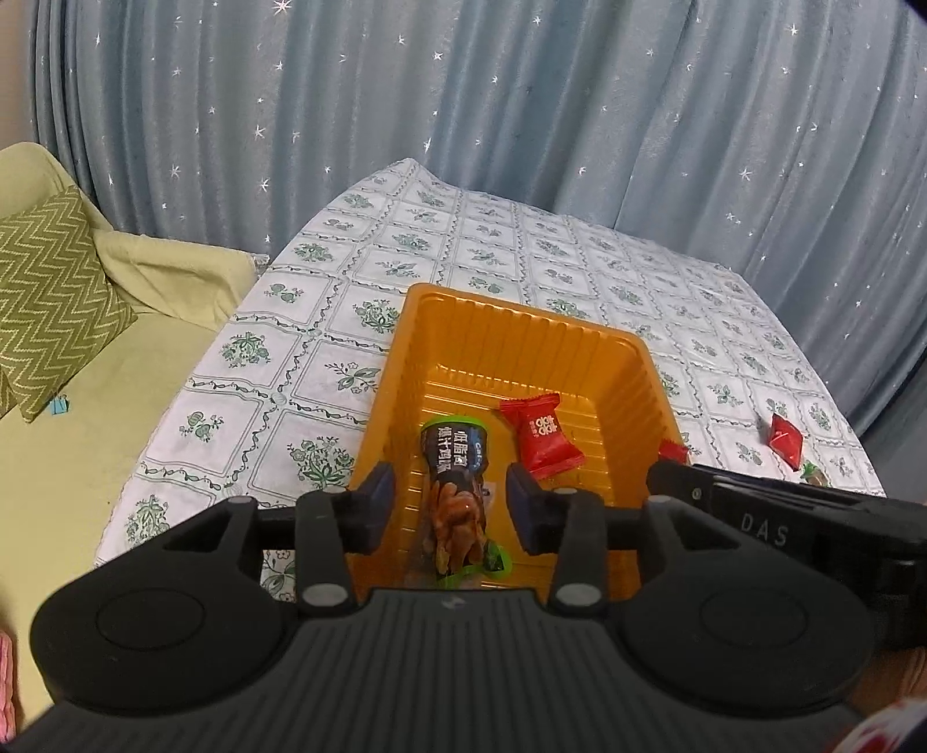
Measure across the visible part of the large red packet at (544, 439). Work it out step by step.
Real span ≈ 6.2 cm
Opposite edges: (528, 398), (558, 473)
Span in the image = √((558 - 528)² + (473 - 398)²) = 81 px
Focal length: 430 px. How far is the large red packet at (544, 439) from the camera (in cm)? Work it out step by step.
Distance from the camera = focal length × real span / span in the image = 430 × 6.2 / 81 = 32.9 cm
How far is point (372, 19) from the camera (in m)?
0.586
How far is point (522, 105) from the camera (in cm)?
71.3
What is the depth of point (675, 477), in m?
0.173
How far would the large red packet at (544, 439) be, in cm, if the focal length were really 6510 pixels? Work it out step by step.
Distance from the camera = focal length × real span / span in the image = 6510 × 6.2 / 81 = 498.3 cm
